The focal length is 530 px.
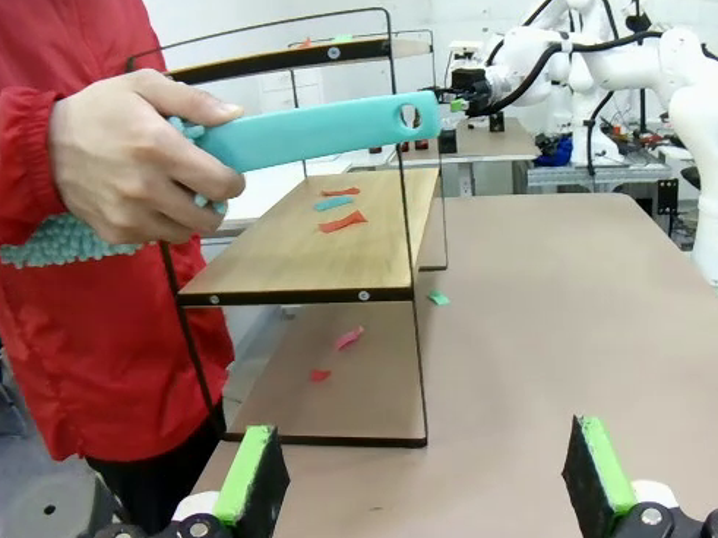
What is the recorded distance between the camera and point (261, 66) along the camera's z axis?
34.9cm

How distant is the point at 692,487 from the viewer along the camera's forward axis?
34.8 cm

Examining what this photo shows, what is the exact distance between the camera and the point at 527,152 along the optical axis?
6.541 feet

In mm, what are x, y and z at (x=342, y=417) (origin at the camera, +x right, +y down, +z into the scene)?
(-17, 147, 515)

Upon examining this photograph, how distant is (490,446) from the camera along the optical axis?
0.444 m

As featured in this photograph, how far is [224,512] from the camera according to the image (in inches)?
4.04

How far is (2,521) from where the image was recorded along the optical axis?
4.506 feet

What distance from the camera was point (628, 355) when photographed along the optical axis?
1.750 feet

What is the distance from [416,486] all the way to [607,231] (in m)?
0.668

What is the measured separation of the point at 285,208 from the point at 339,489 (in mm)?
339

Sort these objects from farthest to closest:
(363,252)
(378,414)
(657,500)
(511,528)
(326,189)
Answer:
(326,189) → (378,414) → (363,252) → (511,528) → (657,500)

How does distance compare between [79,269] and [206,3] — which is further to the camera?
[206,3]

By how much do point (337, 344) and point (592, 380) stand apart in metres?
0.304

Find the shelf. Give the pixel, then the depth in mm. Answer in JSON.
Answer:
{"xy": [306, 231], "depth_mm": 541}

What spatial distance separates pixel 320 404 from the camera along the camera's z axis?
0.540m

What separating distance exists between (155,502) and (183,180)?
0.603 m

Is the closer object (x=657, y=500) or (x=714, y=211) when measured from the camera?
(x=657, y=500)

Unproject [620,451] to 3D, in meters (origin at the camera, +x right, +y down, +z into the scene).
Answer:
(0.227, 0.160, 0.407)
